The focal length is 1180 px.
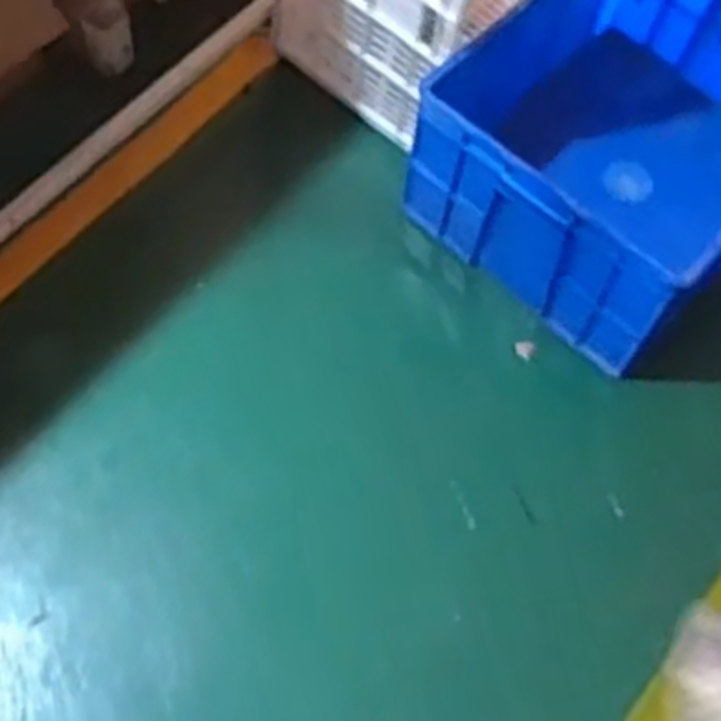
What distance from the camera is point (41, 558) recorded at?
4.886 ft

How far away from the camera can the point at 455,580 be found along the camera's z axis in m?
1.484

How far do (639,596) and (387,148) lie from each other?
71.2 centimetres

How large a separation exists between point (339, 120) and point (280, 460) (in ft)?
1.779

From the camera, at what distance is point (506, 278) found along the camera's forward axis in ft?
5.389

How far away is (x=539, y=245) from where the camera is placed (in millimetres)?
1535

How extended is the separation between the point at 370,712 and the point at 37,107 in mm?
982

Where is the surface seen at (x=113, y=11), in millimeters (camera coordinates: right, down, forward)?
(-367, -517, 1693)

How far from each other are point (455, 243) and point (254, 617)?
23.22 inches

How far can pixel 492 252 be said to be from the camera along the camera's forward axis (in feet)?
5.382

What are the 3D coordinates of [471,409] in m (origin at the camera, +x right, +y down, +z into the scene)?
(0.145, 0.060, 1.591)

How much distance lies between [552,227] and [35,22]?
0.797 meters

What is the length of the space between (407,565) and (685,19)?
3.157ft

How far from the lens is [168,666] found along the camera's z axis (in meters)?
1.441

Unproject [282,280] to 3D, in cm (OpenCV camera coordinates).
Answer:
(-11.0, -11.4, 164.6)

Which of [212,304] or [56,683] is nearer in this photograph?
[56,683]

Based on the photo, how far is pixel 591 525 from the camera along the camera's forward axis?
1.531 m

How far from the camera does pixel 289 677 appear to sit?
4.704ft

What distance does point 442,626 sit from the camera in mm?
1463
